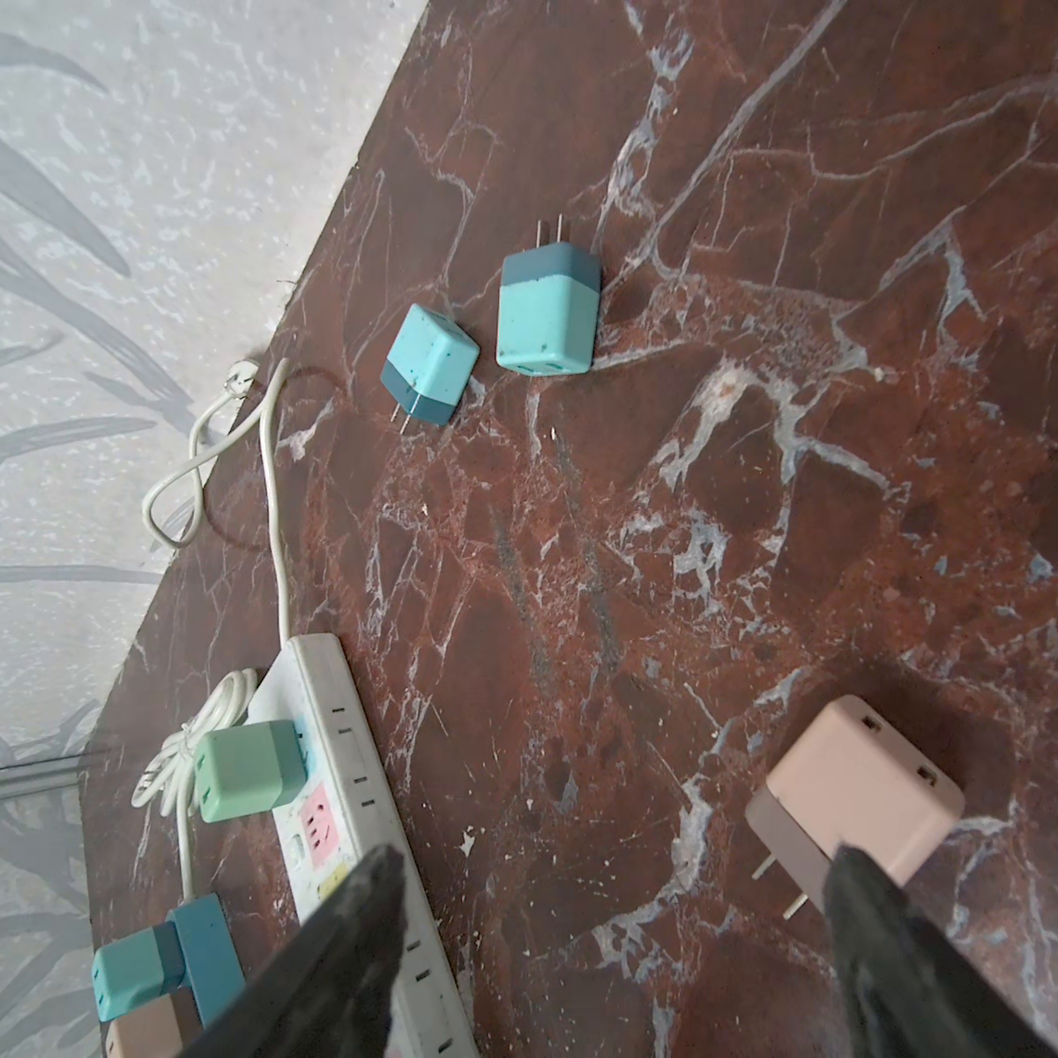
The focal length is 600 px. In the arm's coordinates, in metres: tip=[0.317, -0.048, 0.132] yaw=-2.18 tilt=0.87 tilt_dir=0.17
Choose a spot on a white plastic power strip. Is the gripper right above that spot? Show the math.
White plastic power strip: at (339, 821)
Spot straight below the gripper: (822, 750)
Offset right in the image: about -0.255 m
Offset up in the image: about -0.067 m
Image right, in the arm's axes = (cos(yaw), sin(yaw)) = (cos(-2.18), sin(-2.18)) = (-0.572, -0.820)
Image up, in the arm's axes = (-sin(yaw), cos(yaw)) = (0.820, -0.572)
Move = offset right * image right + offset up * image up = -0.255 * (-0.572, -0.820) + (-0.067) * (0.820, -0.572) = (0.091, 0.247) m
New position = tip + move = (0.317, -0.048) + (0.091, 0.247) = (0.408, 0.199) m
Length of the move = sqrt(0.091^2 + 0.247^2) = 0.263 m
Lined up (within 0.02 m)? 0.263 >= 0.02, so no
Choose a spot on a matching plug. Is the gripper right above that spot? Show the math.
Matching plug: at (550, 277)
Spot straight below the gripper: (822, 750)
Offset right in the image: about -0.103 m
Offset up in the image: about 0.166 m
Image right, in the arm's axes = (cos(yaw), sin(yaw)) = (cos(-2.18), sin(-2.18)) = (-0.572, -0.820)
Image up, in the arm's axes = (-sin(yaw), cos(yaw)) = (0.820, -0.572)
Move = offset right * image right + offset up * image up = -0.103 * (-0.572, -0.820) + 0.166 * (0.820, -0.572) = (0.195, -0.010) m
New position = tip + move = (0.317, -0.048) + (0.195, -0.010) = (0.512, -0.058) m
Length of the move = sqrt(0.195^2 + (-0.010)^2) = 0.195 m
Lined up (within 0.02 m)? 0.195 >= 0.02, so no
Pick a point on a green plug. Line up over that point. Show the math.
Green plug: at (250, 769)
Spot straight below the gripper: (822, 750)
Offset right in the image: about -0.293 m
Offset up in the image: about -0.043 m
Image right, in the arm's axes = (cos(yaw), sin(yaw)) = (cos(-2.18), sin(-2.18)) = (-0.572, -0.820)
Image up, in the arm's axes = (-sin(yaw), cos(yaw)) = (0.820, -0.572)
Move = offset right * image right + offset up * image up = -0.293 * (-0.572, -0.820) + (-0.043) * (0.820, -0.572) = (0.132, 0.265) m
New position = tip + move = (0.317, -0.048) + (0.132, 0.265) = (0.449, 0.217) m
Length of the move = sqrt(0.132^2 + 0.265^2) = 0.296 m
Lined up before the move (within 0.02 m)? 0.296 >= 0.02, so no
